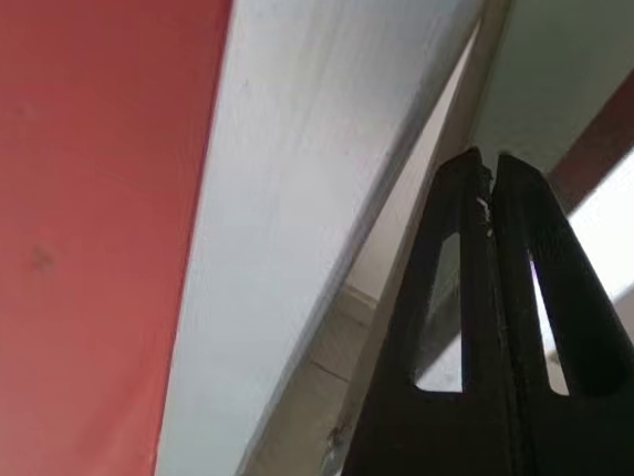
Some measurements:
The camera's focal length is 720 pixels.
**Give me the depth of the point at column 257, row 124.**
~0.105 meters.

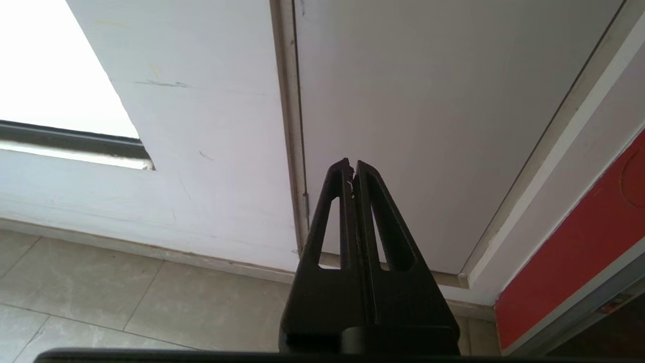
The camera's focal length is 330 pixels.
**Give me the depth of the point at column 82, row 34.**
~0.654 meters.

